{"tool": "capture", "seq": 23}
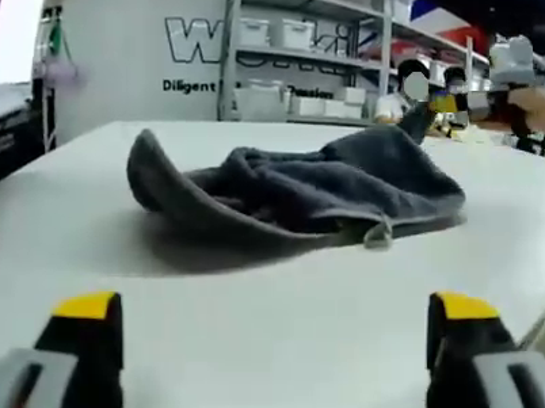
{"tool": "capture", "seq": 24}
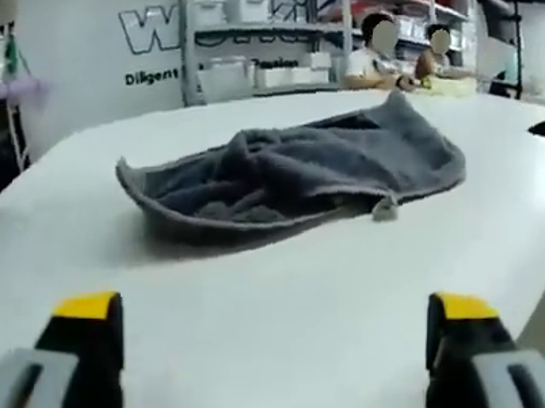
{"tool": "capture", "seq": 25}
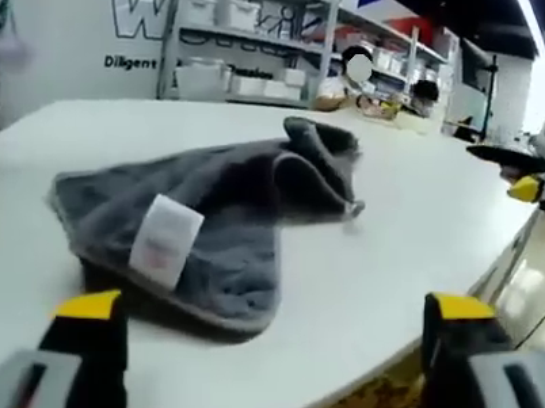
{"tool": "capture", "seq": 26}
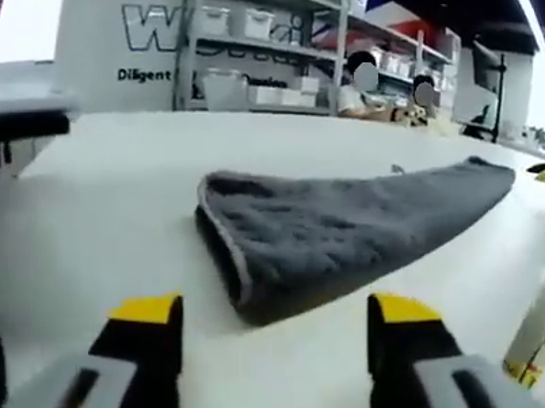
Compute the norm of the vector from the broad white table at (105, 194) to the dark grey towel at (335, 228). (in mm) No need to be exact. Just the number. 258
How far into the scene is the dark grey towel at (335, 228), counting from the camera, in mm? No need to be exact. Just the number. 230
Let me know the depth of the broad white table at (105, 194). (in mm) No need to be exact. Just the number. 294
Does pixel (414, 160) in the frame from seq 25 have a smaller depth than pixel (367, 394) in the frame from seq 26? Nope.
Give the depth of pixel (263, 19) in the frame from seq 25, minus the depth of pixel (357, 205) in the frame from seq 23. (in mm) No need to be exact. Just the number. 2352
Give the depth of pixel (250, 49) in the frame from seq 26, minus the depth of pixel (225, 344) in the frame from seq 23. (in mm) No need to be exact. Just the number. 2486
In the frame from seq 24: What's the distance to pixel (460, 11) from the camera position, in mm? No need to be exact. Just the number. 3311
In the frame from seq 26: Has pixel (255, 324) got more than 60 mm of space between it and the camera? Yep.
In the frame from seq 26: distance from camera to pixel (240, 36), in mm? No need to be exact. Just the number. 1999
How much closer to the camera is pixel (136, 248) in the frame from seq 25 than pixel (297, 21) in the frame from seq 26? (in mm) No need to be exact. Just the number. 2633
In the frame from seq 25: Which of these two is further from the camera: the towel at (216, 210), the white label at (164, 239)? towel
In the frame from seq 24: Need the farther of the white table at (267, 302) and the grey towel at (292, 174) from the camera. grey towel
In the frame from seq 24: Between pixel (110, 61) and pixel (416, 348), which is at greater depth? pixel (110, 61)
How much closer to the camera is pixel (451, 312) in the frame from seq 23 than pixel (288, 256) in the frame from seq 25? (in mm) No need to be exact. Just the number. 169
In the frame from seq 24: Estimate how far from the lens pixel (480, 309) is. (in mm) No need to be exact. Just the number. 79
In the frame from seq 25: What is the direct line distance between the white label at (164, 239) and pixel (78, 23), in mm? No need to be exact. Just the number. 2810
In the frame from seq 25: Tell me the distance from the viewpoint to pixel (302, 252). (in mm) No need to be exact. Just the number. 261
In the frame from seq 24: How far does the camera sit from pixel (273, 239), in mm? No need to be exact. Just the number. 246
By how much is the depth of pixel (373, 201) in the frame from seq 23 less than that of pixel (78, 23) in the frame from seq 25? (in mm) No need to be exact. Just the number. 1429
